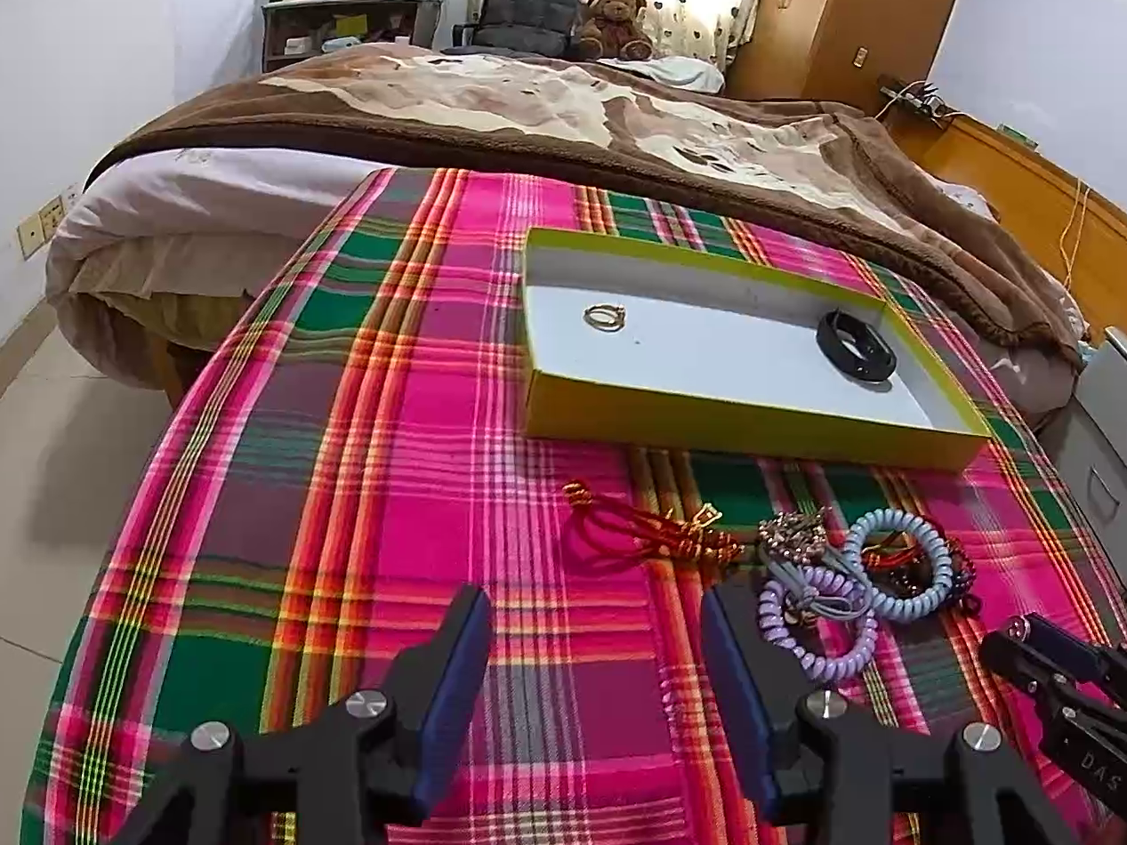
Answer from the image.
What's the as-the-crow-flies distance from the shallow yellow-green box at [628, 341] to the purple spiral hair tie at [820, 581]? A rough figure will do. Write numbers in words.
One hundred sixty-two millimetres.

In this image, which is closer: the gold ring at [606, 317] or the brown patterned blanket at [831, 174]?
The gold ring.

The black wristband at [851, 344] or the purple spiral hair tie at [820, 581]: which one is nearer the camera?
The purple spiral hair tie.

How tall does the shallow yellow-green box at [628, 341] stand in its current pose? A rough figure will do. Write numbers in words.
Thirty-three millimetres.

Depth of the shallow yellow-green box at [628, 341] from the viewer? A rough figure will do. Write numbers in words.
Two hundred ninety-three millimetres.

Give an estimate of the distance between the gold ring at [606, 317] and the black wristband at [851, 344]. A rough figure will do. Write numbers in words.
One hundred ninety-two millimetres.

